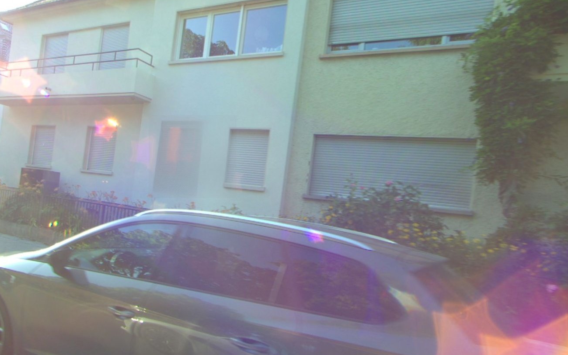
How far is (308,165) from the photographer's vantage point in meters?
9.86

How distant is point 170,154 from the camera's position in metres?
11.5

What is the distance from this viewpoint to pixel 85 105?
512 inches

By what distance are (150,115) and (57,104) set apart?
4006 millimetres

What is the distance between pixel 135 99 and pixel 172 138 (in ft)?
4.94

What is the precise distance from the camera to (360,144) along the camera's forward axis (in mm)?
9593

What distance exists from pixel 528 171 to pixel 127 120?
9.88m

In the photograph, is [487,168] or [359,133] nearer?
[487,168]

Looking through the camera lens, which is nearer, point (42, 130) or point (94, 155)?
point (94, 155)

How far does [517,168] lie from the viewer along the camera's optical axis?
7692 mm

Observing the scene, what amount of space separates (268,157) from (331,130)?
5.05 ft

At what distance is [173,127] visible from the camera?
11.4m

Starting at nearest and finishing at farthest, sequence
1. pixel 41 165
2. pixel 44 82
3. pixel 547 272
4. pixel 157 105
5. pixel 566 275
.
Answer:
1. pixel 566 275
2. pixel 547 272
3. pixel 157 105
4. pixel 44 82
5. pixel 41 165

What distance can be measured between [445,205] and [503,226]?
101 centimetres

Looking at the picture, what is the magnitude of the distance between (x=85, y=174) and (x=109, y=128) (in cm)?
162

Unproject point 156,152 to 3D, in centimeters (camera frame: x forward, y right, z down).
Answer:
(1151, -348, -67)

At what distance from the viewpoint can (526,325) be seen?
575cm

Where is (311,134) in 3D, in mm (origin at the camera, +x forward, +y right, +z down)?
(9910, 584, -918)

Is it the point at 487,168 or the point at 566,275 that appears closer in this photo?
the point at 566,275

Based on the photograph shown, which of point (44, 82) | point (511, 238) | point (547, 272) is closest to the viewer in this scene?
point (547, 272)

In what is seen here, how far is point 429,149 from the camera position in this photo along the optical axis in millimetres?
9031

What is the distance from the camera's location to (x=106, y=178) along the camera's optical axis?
40.9ft

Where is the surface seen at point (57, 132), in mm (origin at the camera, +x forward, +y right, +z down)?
(13573, -7471, -1459)
